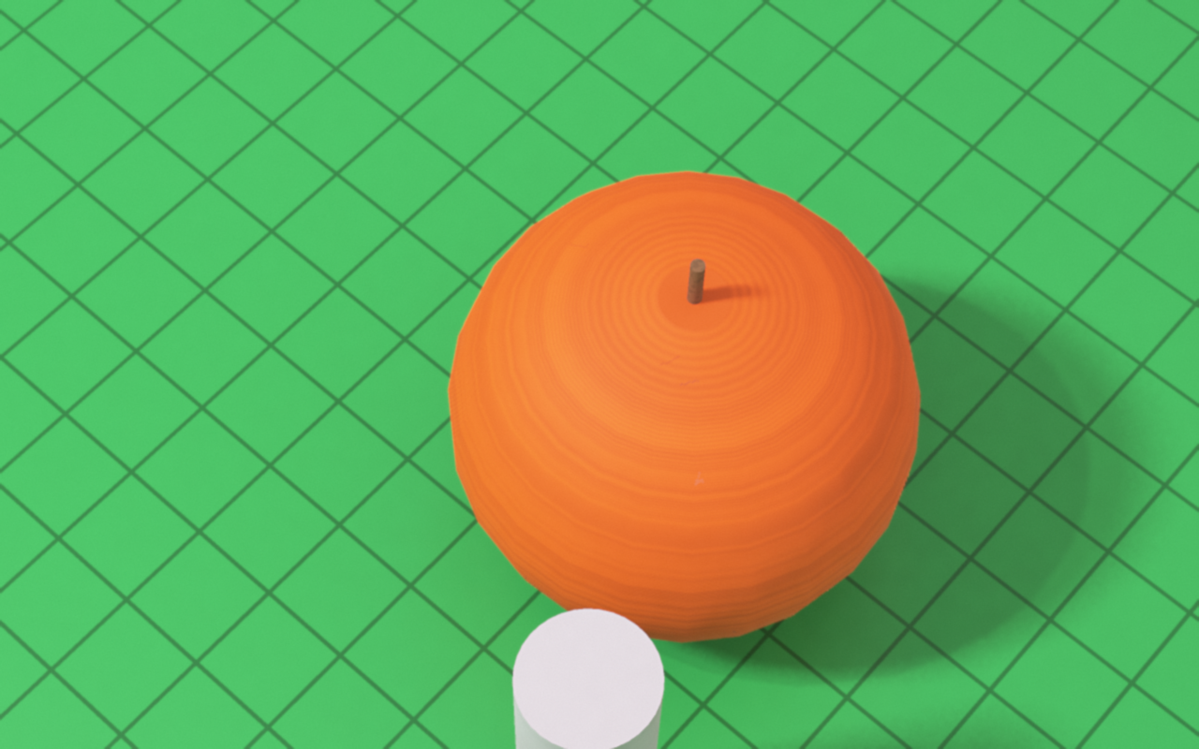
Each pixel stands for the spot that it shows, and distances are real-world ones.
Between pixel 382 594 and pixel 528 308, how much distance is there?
7.6cm

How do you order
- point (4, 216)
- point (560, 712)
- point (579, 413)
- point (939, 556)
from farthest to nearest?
point (4, 216)
point (939, 556)
point (579, 413)
point (560, 712)

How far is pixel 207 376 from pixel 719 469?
12.6 cm

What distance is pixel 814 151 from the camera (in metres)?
0.473

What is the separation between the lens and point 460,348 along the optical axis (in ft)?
1.295

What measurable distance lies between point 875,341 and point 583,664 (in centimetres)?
8.0

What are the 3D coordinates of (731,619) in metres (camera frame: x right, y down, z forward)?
(0.022, 0.041, 0.384)

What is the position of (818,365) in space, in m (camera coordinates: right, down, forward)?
(0.035, -0.001, 0.370)

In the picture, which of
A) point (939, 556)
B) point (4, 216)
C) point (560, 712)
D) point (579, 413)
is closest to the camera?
point (560, 712)

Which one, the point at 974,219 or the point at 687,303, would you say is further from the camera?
the point at 974,219

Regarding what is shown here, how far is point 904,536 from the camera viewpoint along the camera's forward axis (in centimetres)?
43.3

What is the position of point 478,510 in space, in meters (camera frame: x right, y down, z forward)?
(-0.021, 0.023, 0.392)

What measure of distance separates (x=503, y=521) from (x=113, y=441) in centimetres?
9.5

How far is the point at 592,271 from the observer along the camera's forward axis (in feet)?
1.229

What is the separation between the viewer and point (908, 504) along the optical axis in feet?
1.430

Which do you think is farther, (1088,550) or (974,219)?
(974,219)

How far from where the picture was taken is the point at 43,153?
470 mm

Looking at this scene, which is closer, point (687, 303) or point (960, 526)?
point (687, 303)

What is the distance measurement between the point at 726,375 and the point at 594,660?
55 millimetres

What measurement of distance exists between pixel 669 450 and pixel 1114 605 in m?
0.110

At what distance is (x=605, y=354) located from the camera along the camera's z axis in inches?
14.45

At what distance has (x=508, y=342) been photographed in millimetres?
378

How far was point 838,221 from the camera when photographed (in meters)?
0.465
